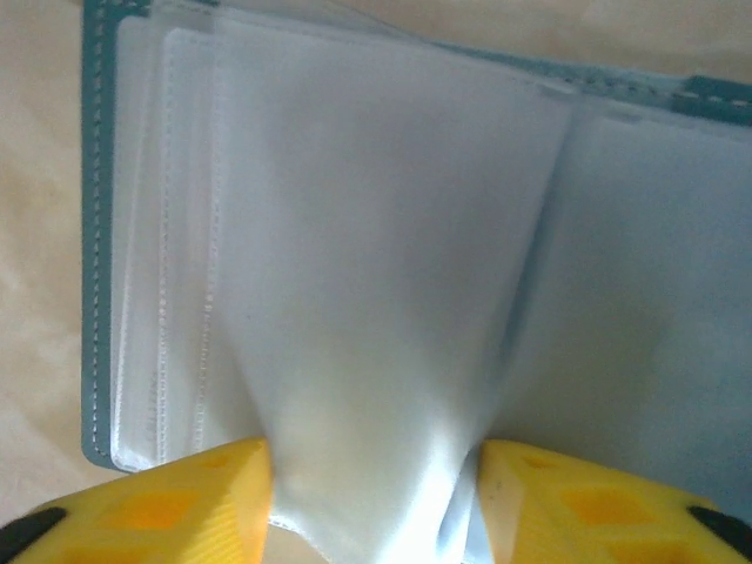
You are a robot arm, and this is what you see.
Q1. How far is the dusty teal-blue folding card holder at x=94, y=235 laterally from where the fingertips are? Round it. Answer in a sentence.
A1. To line the gripper up with the dusty teal-blue folding card holder at x=94, y=235, it needs to move 6 cm left.

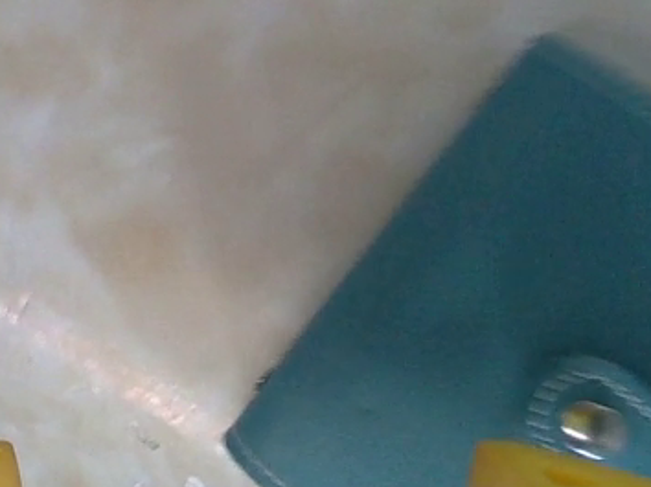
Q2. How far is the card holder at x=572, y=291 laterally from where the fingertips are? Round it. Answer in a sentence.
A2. To line the gripper up with the card holder at x=572, y=291, it needs to move 6 cm right.

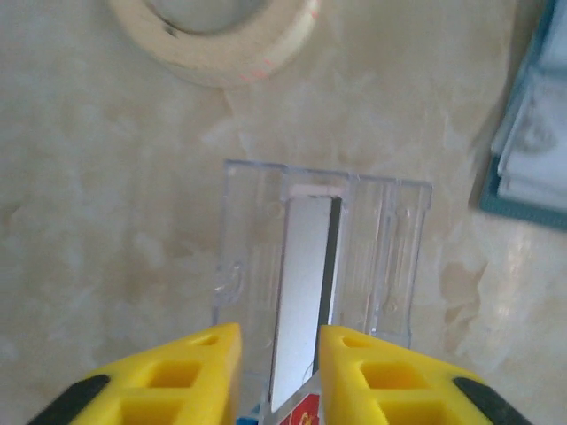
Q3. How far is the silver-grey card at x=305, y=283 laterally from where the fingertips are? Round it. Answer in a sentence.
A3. To line the gripper up with the silver-grey card at x=305, y=283, it needs to move 1 cm right.

